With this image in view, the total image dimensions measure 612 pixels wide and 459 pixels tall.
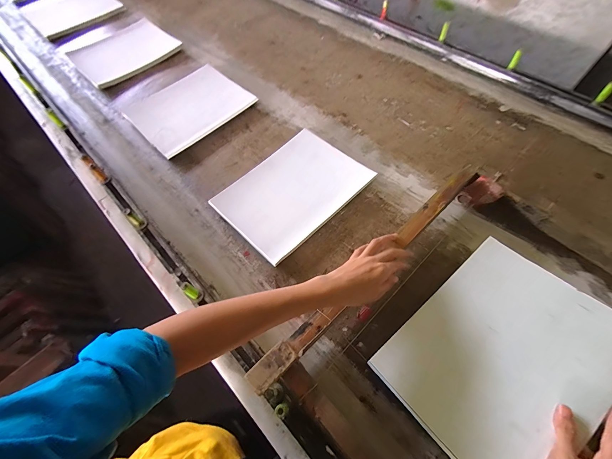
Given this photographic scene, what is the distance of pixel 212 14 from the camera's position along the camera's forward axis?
1003 mm

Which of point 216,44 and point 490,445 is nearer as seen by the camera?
point 490,445

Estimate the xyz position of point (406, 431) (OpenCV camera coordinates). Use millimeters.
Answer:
(135, 270, 382)

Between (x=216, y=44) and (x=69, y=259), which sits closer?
(x=216, y=44)

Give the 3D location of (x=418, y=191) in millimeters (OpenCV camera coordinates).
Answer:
(223, -75, 566)

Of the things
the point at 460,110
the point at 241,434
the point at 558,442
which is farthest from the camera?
the point at 460,110

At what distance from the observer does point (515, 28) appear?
0.931 m

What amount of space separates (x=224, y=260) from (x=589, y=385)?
1.729 ft

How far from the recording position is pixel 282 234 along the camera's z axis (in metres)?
0.532

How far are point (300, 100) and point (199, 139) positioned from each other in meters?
0.271

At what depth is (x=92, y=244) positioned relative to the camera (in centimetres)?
182.7

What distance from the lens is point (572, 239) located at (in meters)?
0.466

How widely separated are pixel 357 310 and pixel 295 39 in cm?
82.4

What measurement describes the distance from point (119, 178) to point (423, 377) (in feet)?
2.302

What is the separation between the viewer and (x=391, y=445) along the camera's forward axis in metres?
0.376

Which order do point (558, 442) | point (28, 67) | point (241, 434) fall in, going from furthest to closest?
point (28, 67) > point (241, 434) > point (558, 442)

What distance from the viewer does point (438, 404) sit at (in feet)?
1.187

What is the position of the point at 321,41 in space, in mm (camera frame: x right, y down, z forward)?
(47, -559, 847)

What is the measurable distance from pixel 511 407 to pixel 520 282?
6.24 inches

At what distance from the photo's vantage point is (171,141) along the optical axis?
2.159 ft

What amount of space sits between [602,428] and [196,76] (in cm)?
99.8

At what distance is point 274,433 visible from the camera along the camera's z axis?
39.3cm
